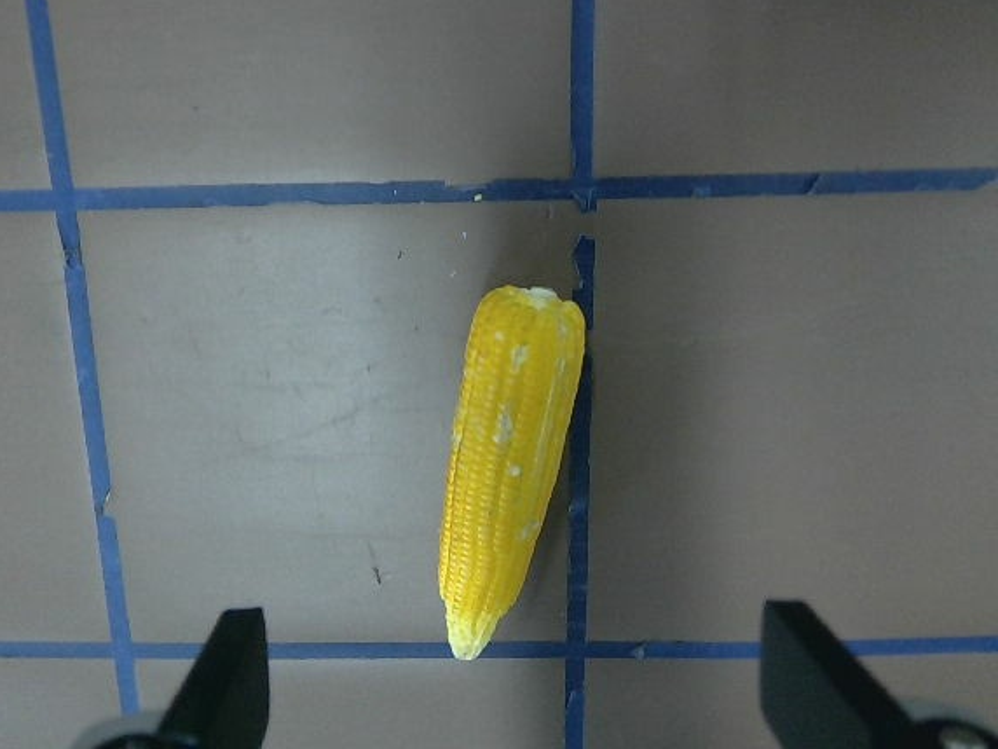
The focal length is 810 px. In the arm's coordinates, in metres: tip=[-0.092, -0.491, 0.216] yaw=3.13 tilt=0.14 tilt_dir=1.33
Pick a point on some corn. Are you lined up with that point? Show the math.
Corn: pixel (522, 364)
Going straight down, the gripper lands at: (487, 362)
Offset right in the picture ≈ 0.014 m
Offset up in the picture ≈ 0.000 m
Picture right, in the arm's axes = (cos(yaw), sin(yaw)) = (cos(3.13), sin(3.13)) = (-1.000, 0.012)
Picture up, in the arm's axes = (-sin(yaw), cos(yaw)) = (-0.012, -1.000)
Move = offset right × picture right + offset up × picture up = 0.014 × (-1.000, 0.012) + 0.000 × (-0.012, -1.000) = (-0.014, 0.000) m
New position = tip + move = (-0.092, -0.491) + (-0.014, 0.000) = (-0.106, -0.491) m
Length of the move = √((-0.014)² + 0.000²) = 0.014 m
Lined up (within 0.02 m)? 0.014 < 0.02, so yes
